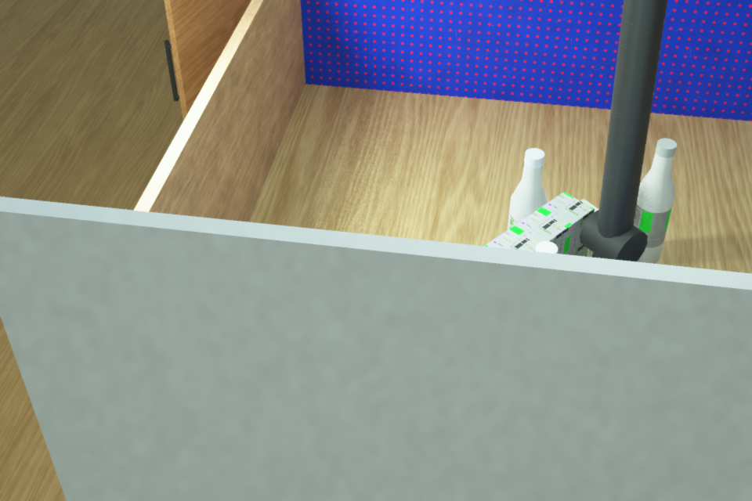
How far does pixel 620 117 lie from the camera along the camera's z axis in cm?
129.0

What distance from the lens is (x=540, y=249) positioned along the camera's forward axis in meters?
1.380

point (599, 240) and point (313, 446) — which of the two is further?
point (599, 240)

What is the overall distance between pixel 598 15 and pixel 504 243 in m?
0.699

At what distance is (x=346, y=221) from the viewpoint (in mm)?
1794

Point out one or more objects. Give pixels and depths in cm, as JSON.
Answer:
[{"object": "bottle", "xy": [656, 200], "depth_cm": 160.8}]

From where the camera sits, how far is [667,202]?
161.2 centimetres

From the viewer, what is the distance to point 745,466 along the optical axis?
3.091 ft

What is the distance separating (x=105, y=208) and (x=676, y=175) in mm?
1294

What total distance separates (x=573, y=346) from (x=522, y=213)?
2.413ft

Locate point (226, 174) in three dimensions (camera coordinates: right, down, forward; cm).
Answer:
(-24.4, -12.4, 163.0)

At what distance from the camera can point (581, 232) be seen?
1467 mm

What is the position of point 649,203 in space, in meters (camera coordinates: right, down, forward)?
(0.444, -0.076, 1.616)

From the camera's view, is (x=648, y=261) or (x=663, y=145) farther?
(x=648, y=261)

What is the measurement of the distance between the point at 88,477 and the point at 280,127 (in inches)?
38.39

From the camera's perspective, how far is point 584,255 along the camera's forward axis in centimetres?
157.2

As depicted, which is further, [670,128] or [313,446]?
[670,128]

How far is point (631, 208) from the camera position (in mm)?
1395
